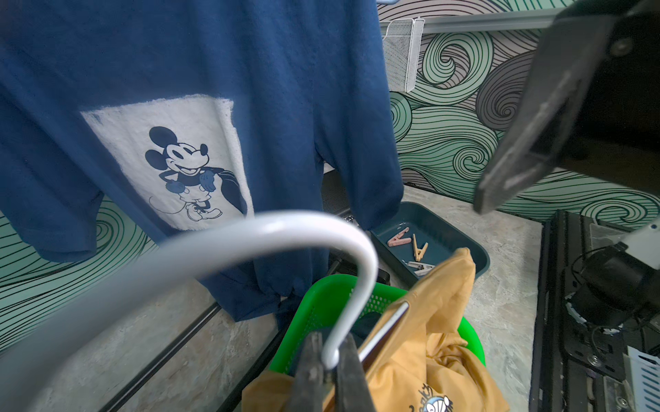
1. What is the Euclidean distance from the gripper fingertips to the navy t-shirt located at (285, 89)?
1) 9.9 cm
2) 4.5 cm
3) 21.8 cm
3) 21.8 cm
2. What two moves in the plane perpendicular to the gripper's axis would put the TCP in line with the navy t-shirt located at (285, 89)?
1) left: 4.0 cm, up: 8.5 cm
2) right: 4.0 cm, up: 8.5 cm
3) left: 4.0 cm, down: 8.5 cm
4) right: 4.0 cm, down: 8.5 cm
1) left: 4.0 cm, up: 8.5 cm
